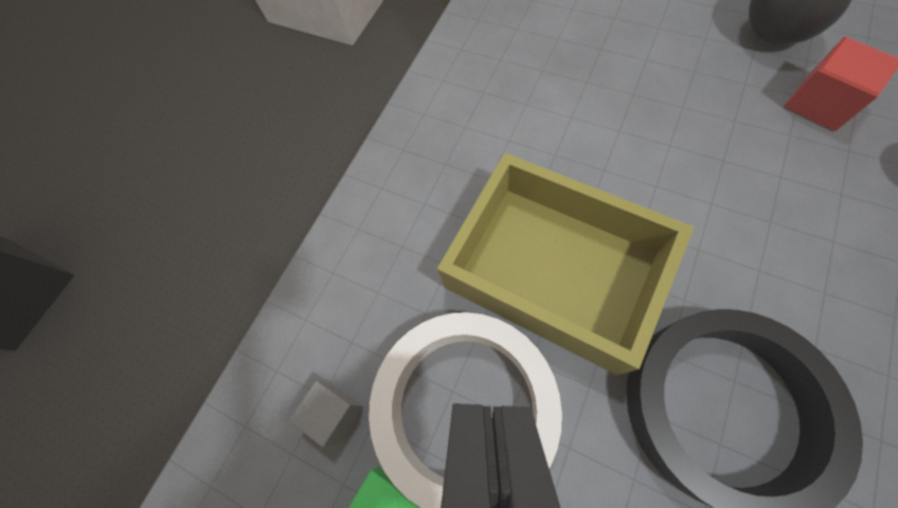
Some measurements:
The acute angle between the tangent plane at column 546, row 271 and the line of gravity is 90 deg.
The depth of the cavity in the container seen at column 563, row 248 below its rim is 3.2 cm.
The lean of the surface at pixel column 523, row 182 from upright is 0 deg.
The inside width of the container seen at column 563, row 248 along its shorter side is 7.2 cm.
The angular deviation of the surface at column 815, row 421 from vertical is 0 deg.
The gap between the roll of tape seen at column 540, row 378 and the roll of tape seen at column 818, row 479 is 3.9 cm.
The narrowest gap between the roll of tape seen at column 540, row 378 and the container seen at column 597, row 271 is 0.7 cm.
